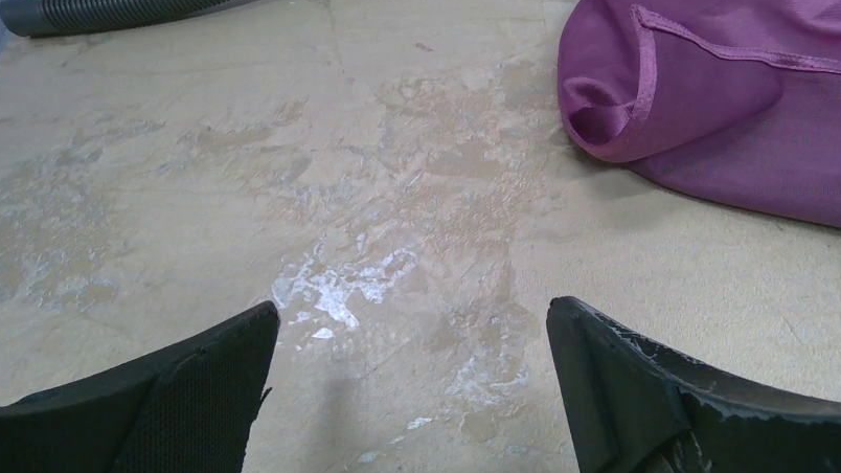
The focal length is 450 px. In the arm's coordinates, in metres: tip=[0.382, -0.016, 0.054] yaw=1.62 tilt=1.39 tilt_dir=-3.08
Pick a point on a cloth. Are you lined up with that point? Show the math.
Cloth: at (721, 79)
Where the gripper would land if lowered vertically: (431, 349)
Gap right in the image ≈ 0.128 m
Gap up in the image ≈ 0.101 m
Image right, in the arm's axes = (cos(yaw), sin(yaw)) = (cos(1.62), sin(1.62)) = (-0.049, 0.999)
Image up, in the arm's axes = (-sin(yaw), cos(yaw)) = (-0.999, -0.049)
Move = gap right · image right + gap up · image up = 0.128 · (-0.049, 0.999) + 0.101 · (-0.999, -0.049) = (-0.107, 0.123) m
Target = tip + move = (0.382, -0.016) + (-0.107, 0.123) = (0.275, 0.107) m
Length of the move = √((-0.107)² + 0.123²) = 0.163 m
Lined up (within 0.02 m)? 0.163 ≥ 0.02, so no
